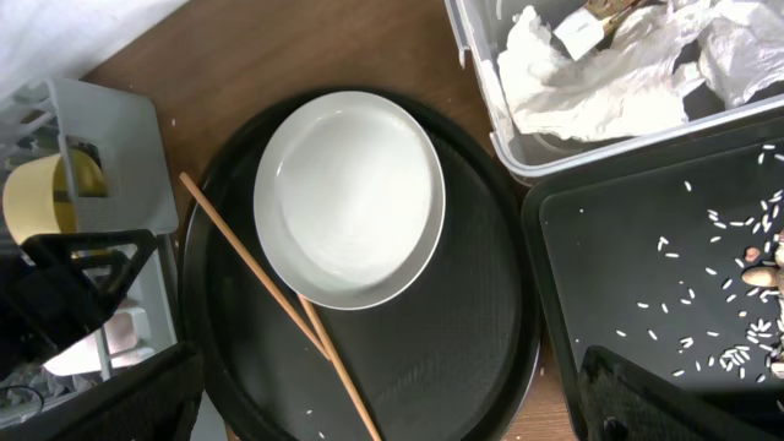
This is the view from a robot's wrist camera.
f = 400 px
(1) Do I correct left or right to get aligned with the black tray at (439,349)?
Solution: right
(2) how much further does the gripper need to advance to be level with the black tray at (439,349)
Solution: 18.1 cm
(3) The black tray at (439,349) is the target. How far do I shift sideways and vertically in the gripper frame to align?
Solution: 4.0 cm right / 16.2 cm down
